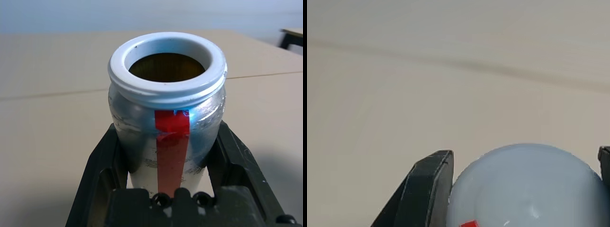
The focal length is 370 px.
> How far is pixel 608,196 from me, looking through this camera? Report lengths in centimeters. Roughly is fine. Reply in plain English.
Close to 11 cm.
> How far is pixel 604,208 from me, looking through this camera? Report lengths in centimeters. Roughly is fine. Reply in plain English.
Close to 10 cm.
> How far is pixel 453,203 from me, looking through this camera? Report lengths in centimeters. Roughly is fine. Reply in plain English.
Close to 11 cm.
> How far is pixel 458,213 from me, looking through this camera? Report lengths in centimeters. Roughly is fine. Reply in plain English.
Close to 11 cm.
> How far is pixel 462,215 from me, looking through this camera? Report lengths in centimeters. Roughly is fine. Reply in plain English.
Close to 11 cm.
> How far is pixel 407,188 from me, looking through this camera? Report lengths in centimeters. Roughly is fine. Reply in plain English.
Close to 10 cm.
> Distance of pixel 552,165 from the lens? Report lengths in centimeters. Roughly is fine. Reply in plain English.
The camera is 11 cm from pixel 552,165.
